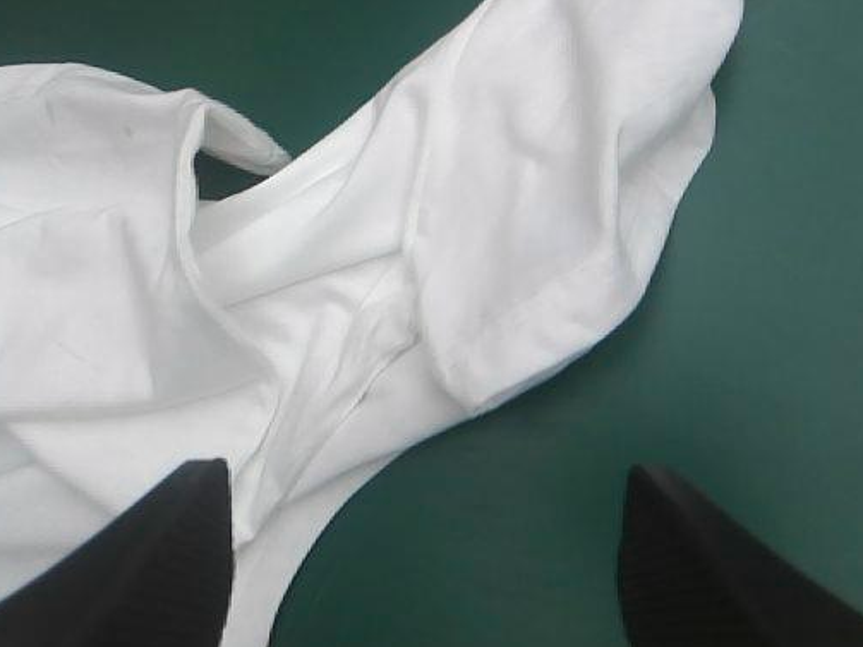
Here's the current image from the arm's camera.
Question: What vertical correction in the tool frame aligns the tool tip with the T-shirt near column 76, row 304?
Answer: You'd move 49 mm down.

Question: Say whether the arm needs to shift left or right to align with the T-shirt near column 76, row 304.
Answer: Pretty sure it's left.

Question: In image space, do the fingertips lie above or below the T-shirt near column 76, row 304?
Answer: In the frame, the fingertips are below the T-shirt near column 76, row 304.

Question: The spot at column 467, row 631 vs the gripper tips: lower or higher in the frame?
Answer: The spot at column 467, row 631 is lower in the frame.

